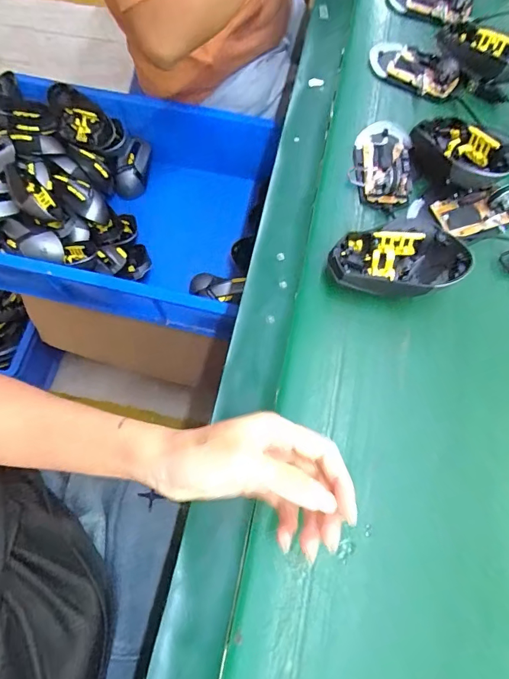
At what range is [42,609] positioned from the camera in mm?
305

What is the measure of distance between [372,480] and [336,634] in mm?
113

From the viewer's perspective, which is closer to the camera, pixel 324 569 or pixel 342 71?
pixel 324 569

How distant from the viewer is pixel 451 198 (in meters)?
0.409

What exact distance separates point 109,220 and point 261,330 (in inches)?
20.53

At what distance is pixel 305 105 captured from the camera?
0.468m

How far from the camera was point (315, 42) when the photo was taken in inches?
19.62

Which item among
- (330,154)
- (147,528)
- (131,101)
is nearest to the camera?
(147,528)

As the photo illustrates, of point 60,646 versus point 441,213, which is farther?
point 441,213

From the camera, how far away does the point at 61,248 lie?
0.659 m

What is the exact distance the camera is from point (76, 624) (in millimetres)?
310

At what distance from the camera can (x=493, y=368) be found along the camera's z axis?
1.210ft

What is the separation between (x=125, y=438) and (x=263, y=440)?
0.322ft

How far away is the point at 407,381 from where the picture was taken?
0.360m

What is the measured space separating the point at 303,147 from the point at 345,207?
0.089 metres

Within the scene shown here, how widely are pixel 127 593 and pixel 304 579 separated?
0.182 metres

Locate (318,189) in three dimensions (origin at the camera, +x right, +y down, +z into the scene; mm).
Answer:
(68, -159, 428)

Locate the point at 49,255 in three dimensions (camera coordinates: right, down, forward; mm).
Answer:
(-327, -135, 642)

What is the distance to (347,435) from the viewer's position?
0.344m

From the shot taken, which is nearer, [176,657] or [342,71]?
[176,657]

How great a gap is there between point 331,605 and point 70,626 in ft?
0.653

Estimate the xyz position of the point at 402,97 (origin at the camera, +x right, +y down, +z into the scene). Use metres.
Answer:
(0.173, -0.283, 0.471)

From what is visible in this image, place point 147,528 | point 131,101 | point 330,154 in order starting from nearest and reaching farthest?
point 147,528 < point 330,154 < point 131,101
